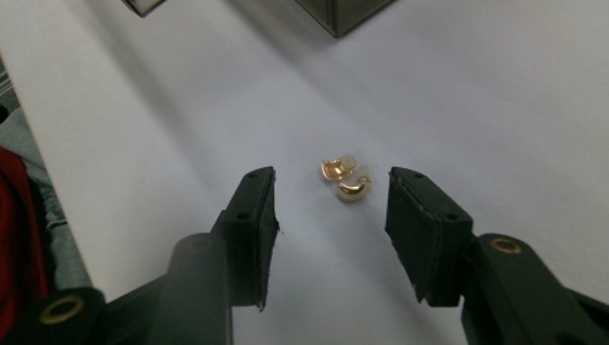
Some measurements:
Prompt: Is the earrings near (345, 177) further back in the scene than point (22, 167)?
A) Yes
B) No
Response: B

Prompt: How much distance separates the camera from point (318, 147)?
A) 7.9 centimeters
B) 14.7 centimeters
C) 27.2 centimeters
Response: B

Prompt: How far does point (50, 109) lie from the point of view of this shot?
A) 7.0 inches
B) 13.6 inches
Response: A

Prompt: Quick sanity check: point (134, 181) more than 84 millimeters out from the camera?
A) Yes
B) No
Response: A

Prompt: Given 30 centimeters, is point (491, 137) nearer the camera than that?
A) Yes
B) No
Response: A

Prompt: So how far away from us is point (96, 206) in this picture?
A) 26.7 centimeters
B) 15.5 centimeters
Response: B

